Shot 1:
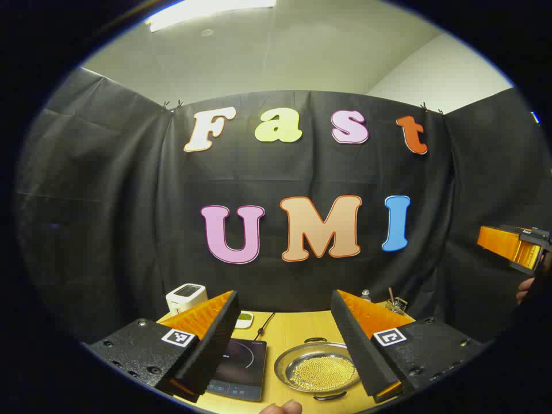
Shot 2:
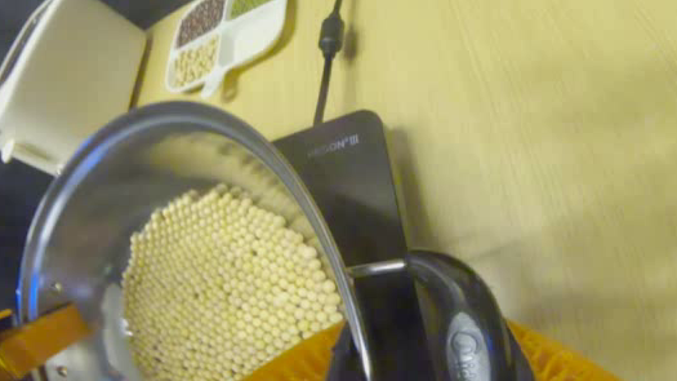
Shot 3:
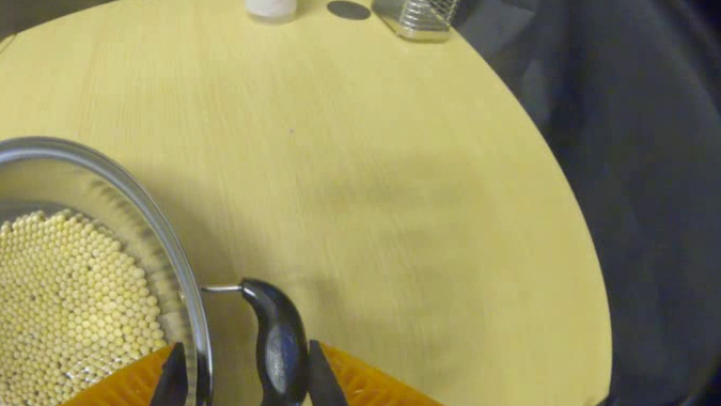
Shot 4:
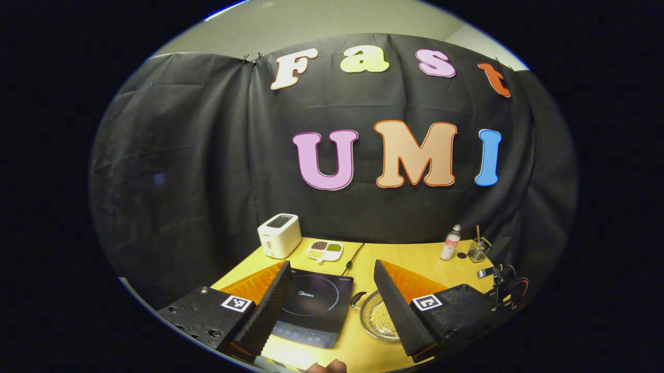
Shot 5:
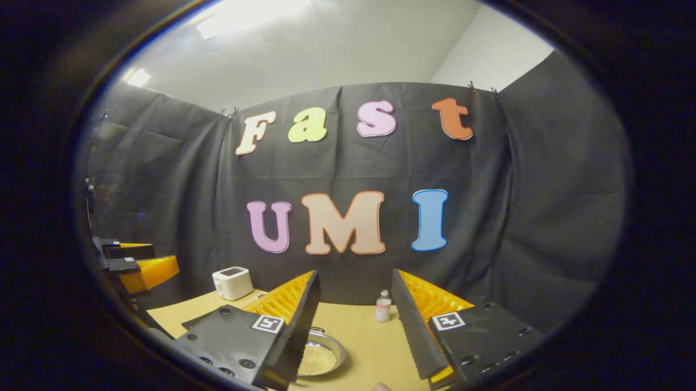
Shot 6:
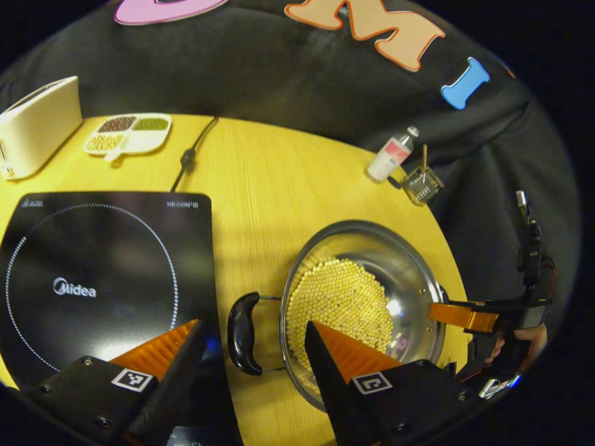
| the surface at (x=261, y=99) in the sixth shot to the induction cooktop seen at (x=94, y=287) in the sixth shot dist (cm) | 38 |
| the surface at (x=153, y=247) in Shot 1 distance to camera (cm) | 72 |
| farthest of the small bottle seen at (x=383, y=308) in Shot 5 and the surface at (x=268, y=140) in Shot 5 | surface at (x=268, y=140) in Shot 5 |
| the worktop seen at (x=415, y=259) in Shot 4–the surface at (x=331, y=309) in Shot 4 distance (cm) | 39 |
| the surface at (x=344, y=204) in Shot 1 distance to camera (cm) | 68 |
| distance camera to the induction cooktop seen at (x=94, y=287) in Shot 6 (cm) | 9 |
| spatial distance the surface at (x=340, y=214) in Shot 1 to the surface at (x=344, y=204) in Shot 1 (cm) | 5 |
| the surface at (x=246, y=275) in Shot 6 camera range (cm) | 18 |
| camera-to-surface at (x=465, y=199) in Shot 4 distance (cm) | 53 |
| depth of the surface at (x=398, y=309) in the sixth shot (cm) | 22 |
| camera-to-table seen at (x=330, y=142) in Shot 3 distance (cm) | 27 |
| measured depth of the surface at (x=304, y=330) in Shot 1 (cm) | 52 |
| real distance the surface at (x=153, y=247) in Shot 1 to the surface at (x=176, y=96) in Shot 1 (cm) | 168 |
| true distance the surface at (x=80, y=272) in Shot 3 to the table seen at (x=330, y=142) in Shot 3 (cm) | 22 |
